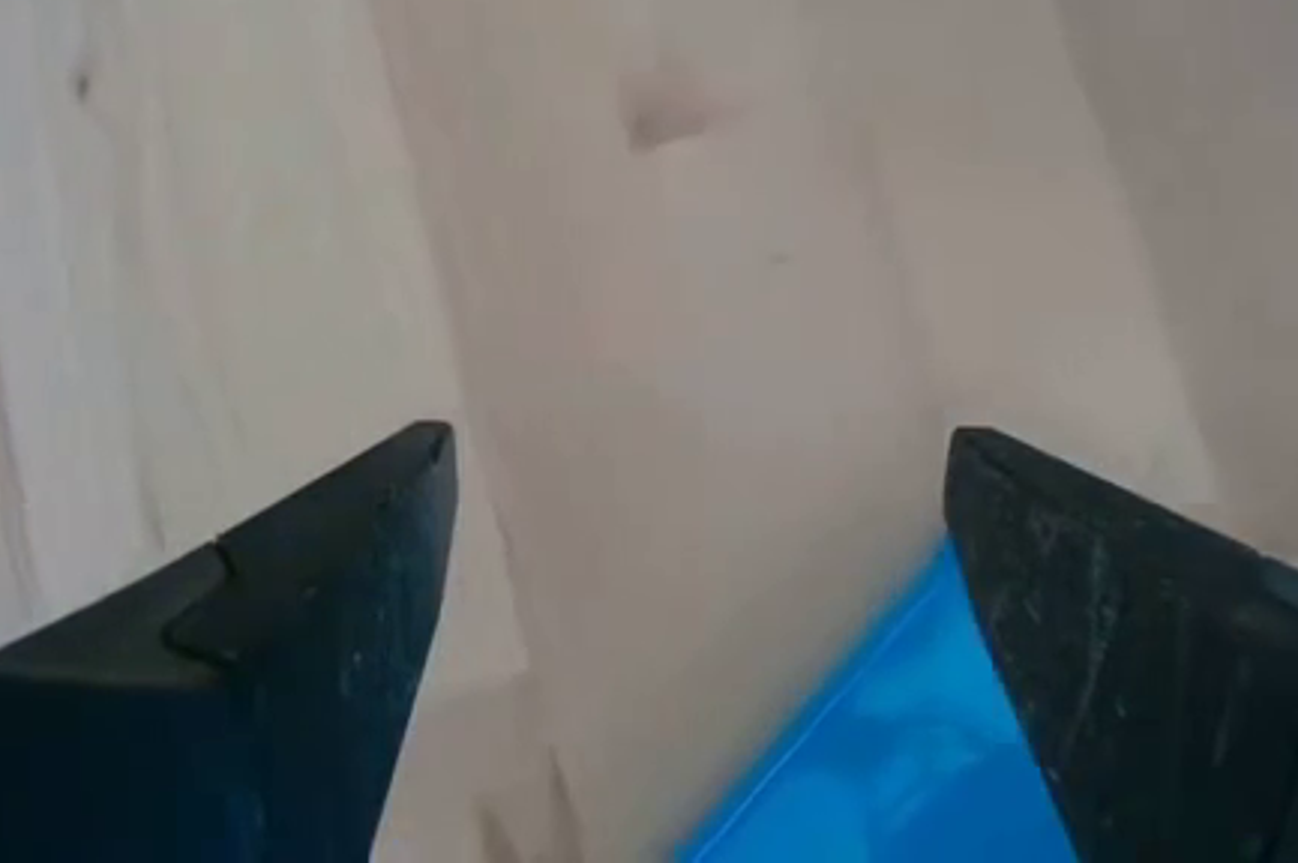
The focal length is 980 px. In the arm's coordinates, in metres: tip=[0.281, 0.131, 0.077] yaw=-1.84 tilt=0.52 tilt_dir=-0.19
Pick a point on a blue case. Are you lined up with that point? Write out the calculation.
Blue case: at (894, 738)
Spot straight below the gripper: (683, 487)
Offset right in the image: about 0.038 m
Offset up in the image: about -0.045 m
Image right, in the arm's axes = (cos(yaw), sin(yaw)) = (cos(-1.84), sin(-1.84)) = (-0.266, -0.964)
Image up, in the arm's axes = (-sin(yaw), cos(yaw)) = (0.964, -0.266)
Move = offset right * image right + offset up * image up = 0.038 * (-0.266, -0.964) + (-0.045) * (0.964, -0.266) = (-0.053, -0.025) m
Goal = tip + move = (0.281, 0.131) + (-0.053, -0.025) = (0.228, 0.106) m
Distance to move = sqrt((-0.053)^2 + (-0.025)^2) = 0.059 m
Lined up (within 0.02 m)? 0.059 >= 0.02, so no
